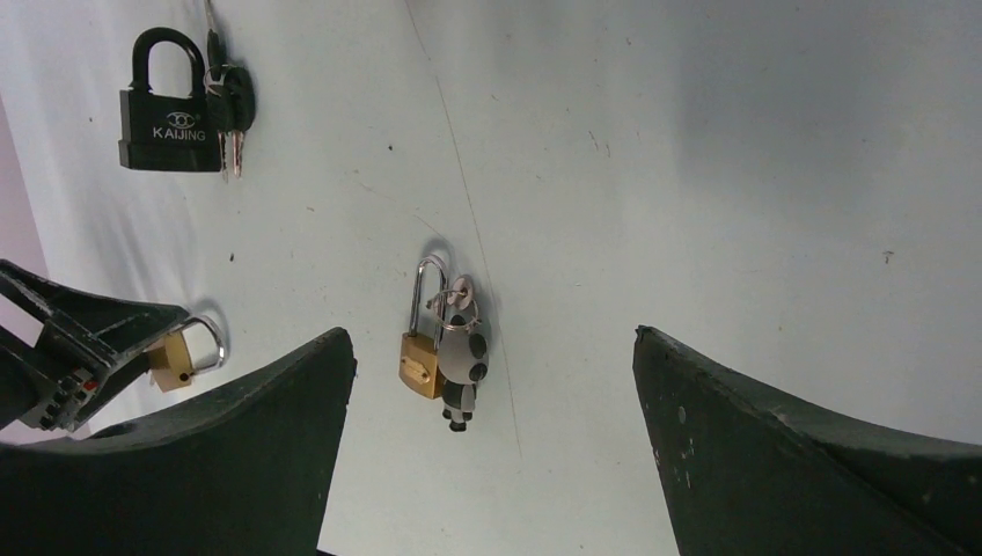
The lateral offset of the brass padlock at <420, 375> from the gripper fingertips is 1.5 inches to the left.
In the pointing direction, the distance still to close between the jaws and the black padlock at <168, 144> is 7.4 inches.
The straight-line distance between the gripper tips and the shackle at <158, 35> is 12.3 inches.
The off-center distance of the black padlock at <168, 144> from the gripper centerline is 8.3 inches to the left.
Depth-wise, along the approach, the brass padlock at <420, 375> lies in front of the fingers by 1.7 inches.
